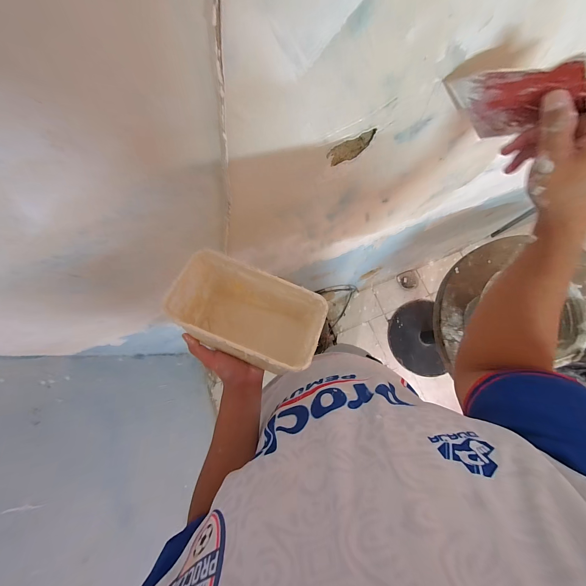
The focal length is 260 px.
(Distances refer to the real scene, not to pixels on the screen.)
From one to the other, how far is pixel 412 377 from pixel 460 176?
1201mm

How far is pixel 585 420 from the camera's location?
0.796 ft

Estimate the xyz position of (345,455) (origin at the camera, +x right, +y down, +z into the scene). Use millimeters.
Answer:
(47, 146, 233)

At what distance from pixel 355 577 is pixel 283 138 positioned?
1.199 feet

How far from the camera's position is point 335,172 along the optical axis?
37.6cm

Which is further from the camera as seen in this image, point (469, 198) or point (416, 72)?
point (469, 198)

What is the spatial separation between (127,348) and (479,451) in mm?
989

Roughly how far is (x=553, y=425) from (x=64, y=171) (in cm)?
51.2

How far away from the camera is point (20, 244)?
269mm

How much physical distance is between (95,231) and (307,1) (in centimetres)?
30.3

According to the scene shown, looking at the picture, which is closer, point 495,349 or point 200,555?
point 200,555

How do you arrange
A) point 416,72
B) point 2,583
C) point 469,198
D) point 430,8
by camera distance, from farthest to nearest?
point 469,198, point 2,583, point 416,72, point 430,8

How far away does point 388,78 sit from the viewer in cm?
25.6

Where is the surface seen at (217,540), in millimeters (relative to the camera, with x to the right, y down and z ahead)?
(-62, 202, 212)

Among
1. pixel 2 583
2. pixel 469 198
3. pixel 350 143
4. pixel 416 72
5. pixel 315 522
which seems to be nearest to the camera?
pixel 315 522

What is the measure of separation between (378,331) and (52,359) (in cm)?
143.2

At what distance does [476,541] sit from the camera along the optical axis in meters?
0.150

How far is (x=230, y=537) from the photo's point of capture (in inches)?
8.11

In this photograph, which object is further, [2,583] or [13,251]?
[2,583]

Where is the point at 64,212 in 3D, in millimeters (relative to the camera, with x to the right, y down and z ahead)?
(-230, -81, 261)

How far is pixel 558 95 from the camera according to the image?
0.826ft

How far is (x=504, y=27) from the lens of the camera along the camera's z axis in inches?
9.90

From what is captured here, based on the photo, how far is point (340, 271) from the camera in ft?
3.214
